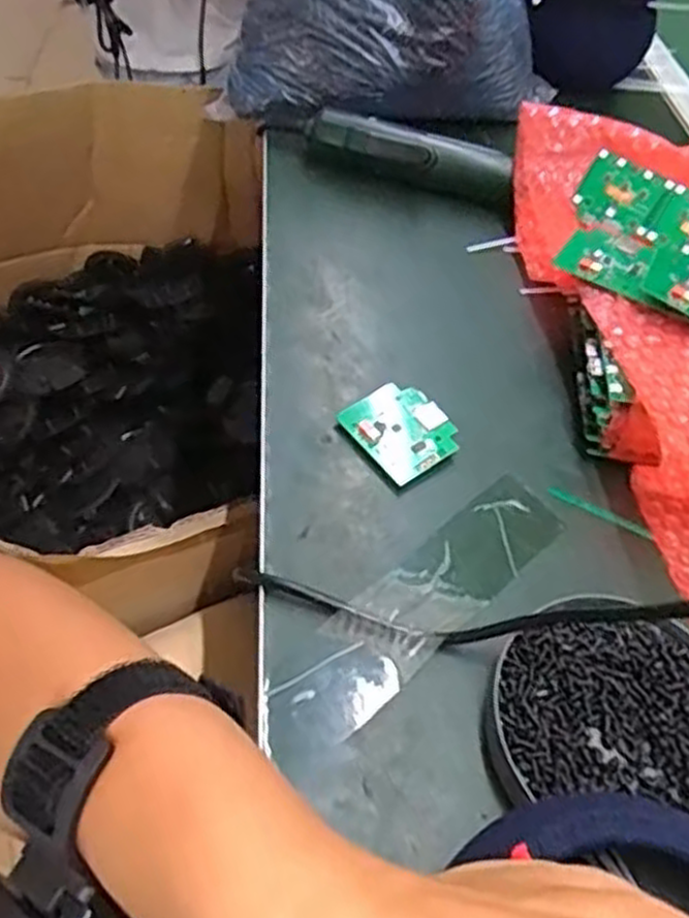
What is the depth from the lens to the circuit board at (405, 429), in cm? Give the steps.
Opposite edges: (370, 393), (439, 466)
True size across the line of sight ≈ 5.8 cm
Size in pixels = √((439 − 370)² + (466 − 393)²) = 100 px
Focal length ≈ 800 px
Distance from the camera = focal length × true size / size in pixels = 800 × 5.8 / 100 = 46.4 cm
